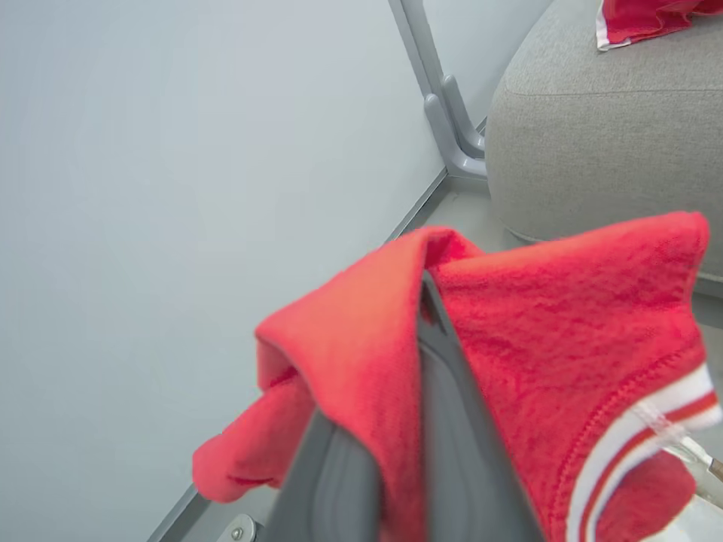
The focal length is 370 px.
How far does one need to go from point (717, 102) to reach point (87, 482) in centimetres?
80.3

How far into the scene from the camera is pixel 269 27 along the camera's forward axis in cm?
46.7

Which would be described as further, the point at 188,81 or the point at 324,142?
the point at 324,142

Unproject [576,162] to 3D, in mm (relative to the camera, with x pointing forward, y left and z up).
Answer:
(386, -242, 123)

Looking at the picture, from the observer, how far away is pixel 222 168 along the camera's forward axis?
0.481m

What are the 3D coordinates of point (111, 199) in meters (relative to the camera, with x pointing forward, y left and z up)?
(0.411, 0.271, 0.078)

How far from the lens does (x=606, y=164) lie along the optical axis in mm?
365

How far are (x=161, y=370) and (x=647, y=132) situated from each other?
2.067ft

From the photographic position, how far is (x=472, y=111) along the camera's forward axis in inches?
31.47

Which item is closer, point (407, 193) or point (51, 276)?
point (51, 276)

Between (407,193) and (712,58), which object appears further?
(407,193)

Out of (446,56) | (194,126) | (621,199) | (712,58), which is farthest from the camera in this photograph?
(446,56)

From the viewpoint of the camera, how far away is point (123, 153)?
40.6cm

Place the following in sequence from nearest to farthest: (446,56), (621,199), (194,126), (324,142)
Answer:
(621,199) → (194,126) → (324,142) → (446,56)

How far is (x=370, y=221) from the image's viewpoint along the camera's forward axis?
0.686 meters

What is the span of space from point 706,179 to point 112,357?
671 millimetres

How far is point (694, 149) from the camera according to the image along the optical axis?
30.3 centimetres

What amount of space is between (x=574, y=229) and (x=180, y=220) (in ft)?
1.648

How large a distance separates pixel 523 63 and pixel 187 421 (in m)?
0.668

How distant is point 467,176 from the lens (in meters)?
0.768

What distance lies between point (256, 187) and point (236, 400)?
13.14 inches

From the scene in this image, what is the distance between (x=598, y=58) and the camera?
352 mm

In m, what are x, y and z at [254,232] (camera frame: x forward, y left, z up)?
(0.536, 0.151, 0.057)
